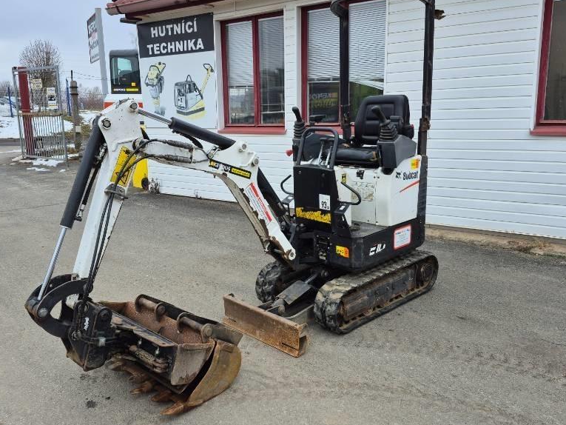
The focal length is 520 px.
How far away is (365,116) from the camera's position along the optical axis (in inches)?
209

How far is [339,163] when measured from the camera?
504cm

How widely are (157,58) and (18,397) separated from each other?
829 cm

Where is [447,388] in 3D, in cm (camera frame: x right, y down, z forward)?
(112, 120, 360)

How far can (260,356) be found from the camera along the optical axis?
400 cm

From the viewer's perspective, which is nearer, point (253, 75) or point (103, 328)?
point (103, 328)

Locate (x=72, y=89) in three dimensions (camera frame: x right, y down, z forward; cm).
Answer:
(-641, -376, 1537)

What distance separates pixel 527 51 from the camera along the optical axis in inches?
261

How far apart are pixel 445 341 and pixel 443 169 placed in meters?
3.70

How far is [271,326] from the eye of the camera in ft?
13.6

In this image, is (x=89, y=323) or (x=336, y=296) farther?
(x=336, y=296)

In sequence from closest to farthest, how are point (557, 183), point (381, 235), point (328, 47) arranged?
point (381, 235) → point (557, 183) → point (328, 47)

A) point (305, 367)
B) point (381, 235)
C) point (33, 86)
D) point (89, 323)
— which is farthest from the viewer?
point (33, 86)

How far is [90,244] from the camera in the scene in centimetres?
332

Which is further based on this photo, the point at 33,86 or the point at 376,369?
the point at 33,86

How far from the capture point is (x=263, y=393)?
3.50 m

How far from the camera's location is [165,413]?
3184 mm

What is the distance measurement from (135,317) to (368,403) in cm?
179

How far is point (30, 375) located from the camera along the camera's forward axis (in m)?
3.72

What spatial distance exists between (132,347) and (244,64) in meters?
7.13

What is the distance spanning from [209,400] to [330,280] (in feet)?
5.77

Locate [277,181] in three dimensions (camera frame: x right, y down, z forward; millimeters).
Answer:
(-110, -554, 9077)

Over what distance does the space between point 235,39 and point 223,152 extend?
615 cm
